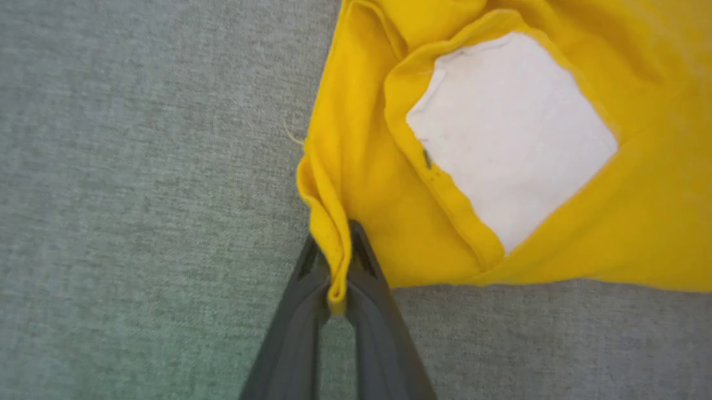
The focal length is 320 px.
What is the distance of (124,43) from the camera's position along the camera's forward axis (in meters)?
0.100

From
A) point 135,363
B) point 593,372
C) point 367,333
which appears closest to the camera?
point 367,333

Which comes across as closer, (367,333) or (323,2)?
(367,333)

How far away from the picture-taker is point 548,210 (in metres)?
0.094

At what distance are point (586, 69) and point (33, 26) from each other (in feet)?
0.643

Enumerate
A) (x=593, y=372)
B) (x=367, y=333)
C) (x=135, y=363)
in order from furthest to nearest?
(x=593, y=372) → (x=135, y=363) → (x=367, y=333)

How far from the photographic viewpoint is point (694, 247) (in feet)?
0.369

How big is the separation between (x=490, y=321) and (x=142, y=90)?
0.443 feet

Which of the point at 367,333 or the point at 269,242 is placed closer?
the point at 367,333

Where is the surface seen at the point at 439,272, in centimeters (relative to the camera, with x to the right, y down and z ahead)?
(2.5, 2.1, 9.5)

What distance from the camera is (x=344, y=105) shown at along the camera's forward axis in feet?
0.323

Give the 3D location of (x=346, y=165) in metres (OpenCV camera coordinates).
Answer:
(-0.003, -0.011, 0.097)

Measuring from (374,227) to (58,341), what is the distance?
95 mm

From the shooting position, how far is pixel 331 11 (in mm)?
115

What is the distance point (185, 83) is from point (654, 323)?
0.614ft

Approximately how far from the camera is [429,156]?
0.095 m

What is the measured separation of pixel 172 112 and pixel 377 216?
73mm

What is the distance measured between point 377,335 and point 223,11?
116 mm

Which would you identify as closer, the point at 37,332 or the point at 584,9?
the point at 37,332

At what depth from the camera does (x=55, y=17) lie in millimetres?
98

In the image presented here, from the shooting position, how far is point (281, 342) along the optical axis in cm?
6.1

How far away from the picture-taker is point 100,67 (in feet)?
0.319

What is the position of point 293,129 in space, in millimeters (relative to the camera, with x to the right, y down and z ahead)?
(-20, -23, 103)
